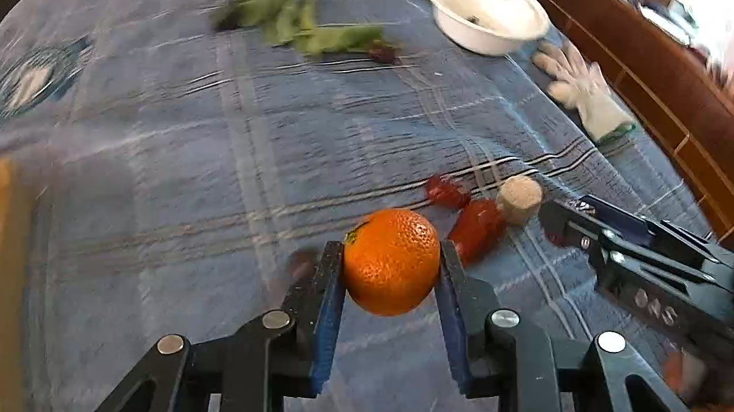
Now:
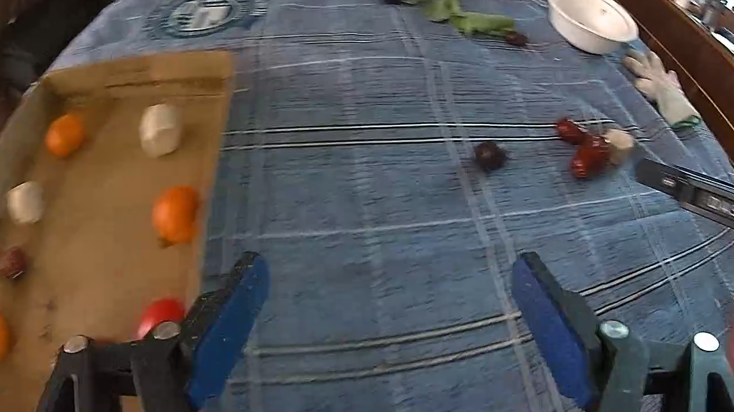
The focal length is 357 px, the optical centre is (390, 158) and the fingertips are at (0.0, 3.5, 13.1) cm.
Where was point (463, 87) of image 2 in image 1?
[288, 151]
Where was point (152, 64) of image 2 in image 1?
out of view
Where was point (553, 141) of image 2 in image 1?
[422, 209]
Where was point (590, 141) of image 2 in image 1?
[473, 207]
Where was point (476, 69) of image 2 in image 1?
[309, 118]
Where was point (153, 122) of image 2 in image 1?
out of view
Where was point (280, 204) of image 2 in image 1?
[67, 360]
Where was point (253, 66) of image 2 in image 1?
[49, 161]
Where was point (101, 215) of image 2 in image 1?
out of view
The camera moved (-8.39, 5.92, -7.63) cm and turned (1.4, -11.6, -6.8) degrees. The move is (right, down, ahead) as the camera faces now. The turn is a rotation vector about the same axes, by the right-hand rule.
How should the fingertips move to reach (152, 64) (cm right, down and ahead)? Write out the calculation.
Match in image 1: out of view, so can't triangulate
Depth by eye ≈ 23.2 cm
Right of the camera ≈ -19.0 cm
Down from the camera ≈ -7.6 cm
From the fingertips = (right, down, depth) − fingertips = (-19.0, -7.6, 23.2) − (0.0, 3.5, 13.1) = (-19.0, -11.1, 10.1) cm
Between the fingers? no
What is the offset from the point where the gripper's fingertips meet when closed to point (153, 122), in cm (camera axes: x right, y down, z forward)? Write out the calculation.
Match in image 1: out of view, so can't triangulate
Depth by eye ≈ 20.2 cm
Right of the camera ≈ -16.1 cm
Down from the camera ≈ -2.4 cm
From the fingertips = (right, down, depth) − fingertips = (-16.1, -2.4, 20.2) − (0.0, 3.5, 13.1) = (-16.1, -5.9, 7.1) cm
Between the fingers? no
